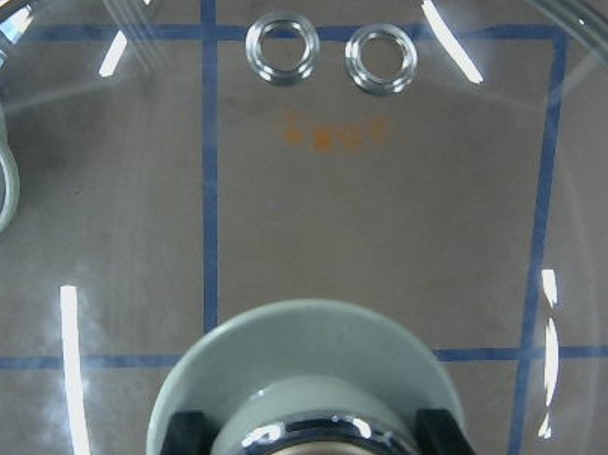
what is distance of the point at <218, 58> to the camera
(in m) Number only.
0.417

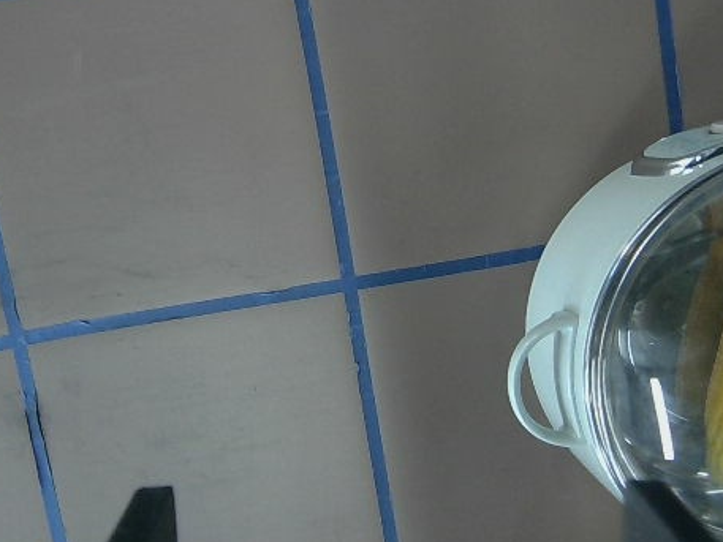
what is distance of the point at <481, 386> to the camera
(in m) Number only.
0.533

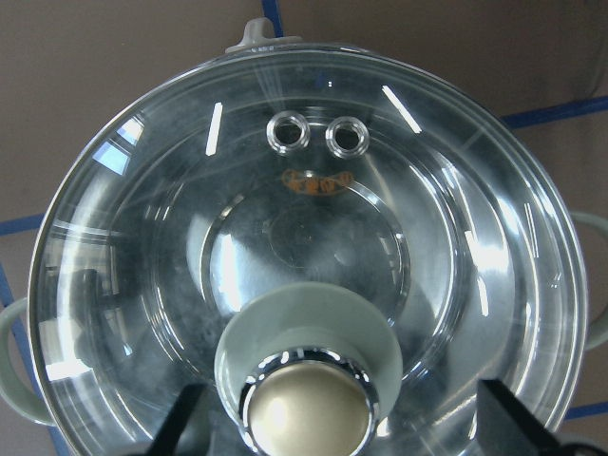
what is distance of the point at <113, 412> to the camera
(in m) Number only.
0.207

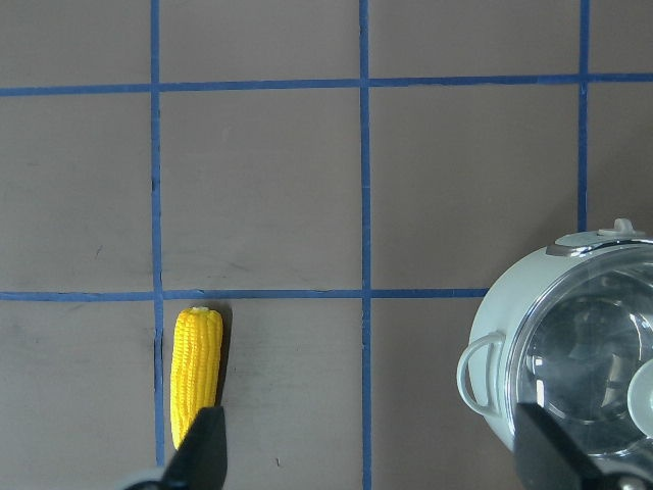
what is distance of the point at <392, 196> to the camera
(in m) Number only.
0.537

